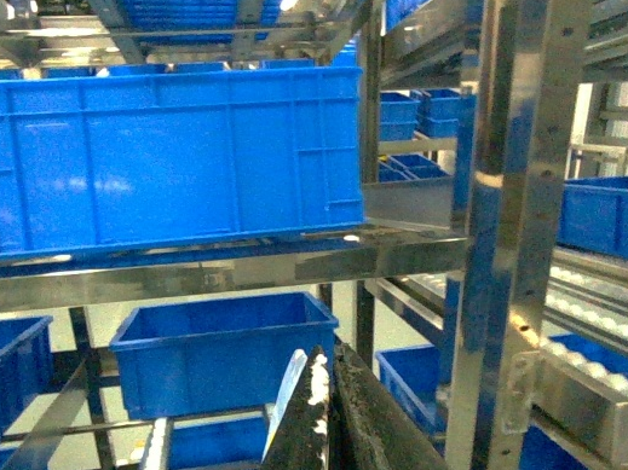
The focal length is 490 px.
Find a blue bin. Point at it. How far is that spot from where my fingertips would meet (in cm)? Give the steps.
Where the fingertips would meet: at (329, 361), depth: about 10.0 cm
Blue bin: at (85, 170), depth: about 46.1 cm
Ahead = object depth - fingertip depth = 46.1 - 10.0 = 36.1 cm
Right of the fingertips: about -19.9 cm
Down from the fingertips: about -9.9 cm
Total distance = sqrt(ahead^2 + right^2 + down^2) = sqrt(36.1^2 + (-19.9)^2 + (-9.9)^2) = 42.4 cm
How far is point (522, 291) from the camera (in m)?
0.592
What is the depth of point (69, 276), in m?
0.478
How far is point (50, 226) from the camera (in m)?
0.464
